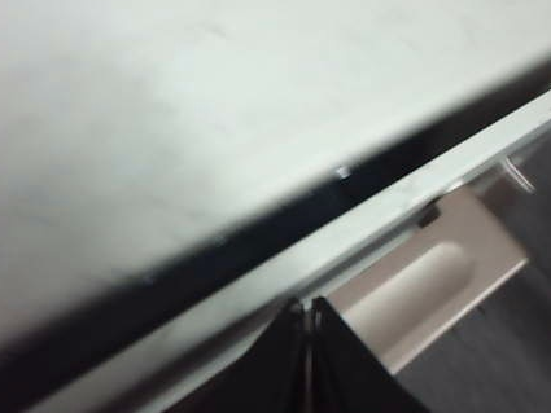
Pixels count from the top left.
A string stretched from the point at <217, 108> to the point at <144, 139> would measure 18 millimetres.
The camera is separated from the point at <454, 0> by 164 millimetres.
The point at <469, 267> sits 145 millimetres from the camera.
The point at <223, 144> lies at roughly 127 millimetres from the camera.
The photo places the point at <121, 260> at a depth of 112 millimetres.
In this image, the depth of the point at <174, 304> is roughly 116 millimetres.
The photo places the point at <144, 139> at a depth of 125 millimetres.
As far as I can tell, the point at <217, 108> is 131 millimetres from the camera.
